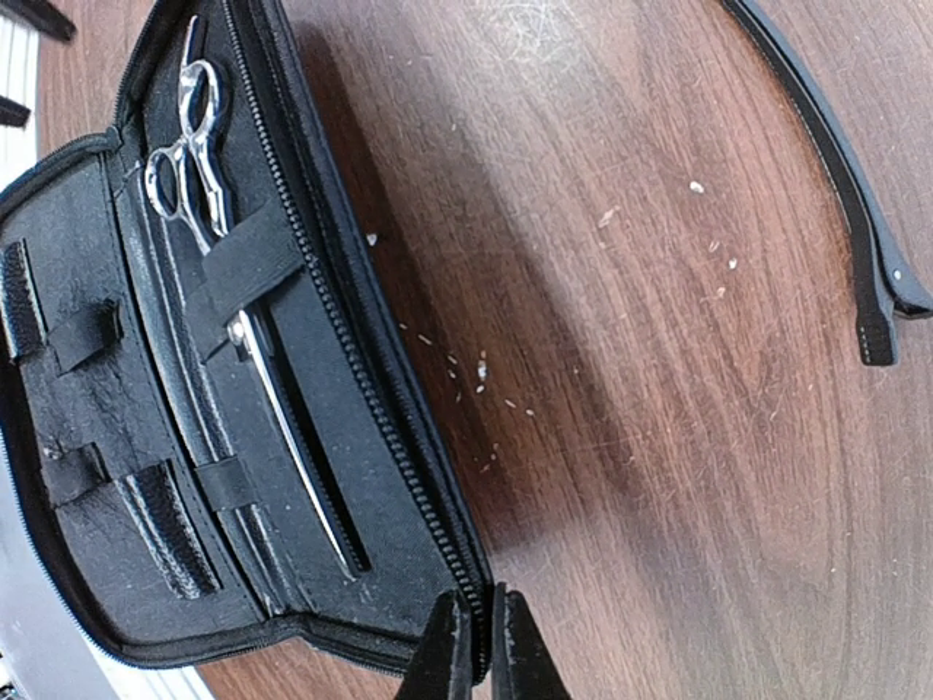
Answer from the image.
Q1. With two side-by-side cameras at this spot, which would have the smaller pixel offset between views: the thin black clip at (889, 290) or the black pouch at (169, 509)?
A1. the black pouch

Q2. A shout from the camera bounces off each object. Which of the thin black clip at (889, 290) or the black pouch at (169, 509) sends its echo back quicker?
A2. the thin black clip

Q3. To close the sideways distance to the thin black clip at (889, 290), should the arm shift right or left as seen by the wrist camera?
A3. right

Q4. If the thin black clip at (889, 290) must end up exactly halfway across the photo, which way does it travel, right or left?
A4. left

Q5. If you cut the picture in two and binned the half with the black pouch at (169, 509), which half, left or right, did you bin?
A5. left

